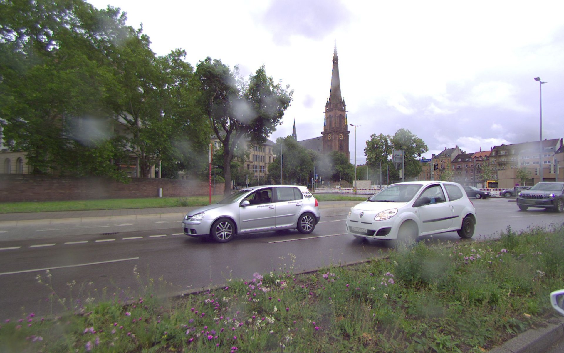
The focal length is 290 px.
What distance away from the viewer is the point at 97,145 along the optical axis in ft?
87.3

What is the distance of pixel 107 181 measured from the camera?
3125 centimetres

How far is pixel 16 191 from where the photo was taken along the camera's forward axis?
24568 mm

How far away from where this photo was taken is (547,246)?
414 centimetres

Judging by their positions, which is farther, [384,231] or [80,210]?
[80,210]

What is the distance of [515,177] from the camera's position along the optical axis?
152 ft

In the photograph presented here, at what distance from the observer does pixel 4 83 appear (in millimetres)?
21418

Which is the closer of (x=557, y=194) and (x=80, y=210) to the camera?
(x=80, y=210)

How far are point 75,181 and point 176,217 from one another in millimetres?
21872

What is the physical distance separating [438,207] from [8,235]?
40.2 ft

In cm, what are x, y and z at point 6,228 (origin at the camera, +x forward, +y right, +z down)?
(1024, -983, 168)

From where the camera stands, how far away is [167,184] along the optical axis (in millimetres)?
38640

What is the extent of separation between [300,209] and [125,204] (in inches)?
445

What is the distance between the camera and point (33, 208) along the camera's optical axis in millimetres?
13625

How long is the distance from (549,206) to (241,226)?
64.0 ft

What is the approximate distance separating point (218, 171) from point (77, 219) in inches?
1918

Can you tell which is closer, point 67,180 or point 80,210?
point 80,210

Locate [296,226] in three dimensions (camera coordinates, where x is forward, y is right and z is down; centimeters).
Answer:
(860, 37, 135)

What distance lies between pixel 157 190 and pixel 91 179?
26.3ft

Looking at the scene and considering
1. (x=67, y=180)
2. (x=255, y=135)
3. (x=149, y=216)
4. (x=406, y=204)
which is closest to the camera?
(x=406, y=204)

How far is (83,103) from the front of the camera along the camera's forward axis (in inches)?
885

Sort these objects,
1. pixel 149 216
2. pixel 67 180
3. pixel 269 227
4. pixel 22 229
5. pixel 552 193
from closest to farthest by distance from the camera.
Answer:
pixel 269 227 → pixel 22 229 → pixel 149 216 → pixel 552 193 → pixel 67 180

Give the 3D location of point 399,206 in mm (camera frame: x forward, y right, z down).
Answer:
(6951, 2773, 644)
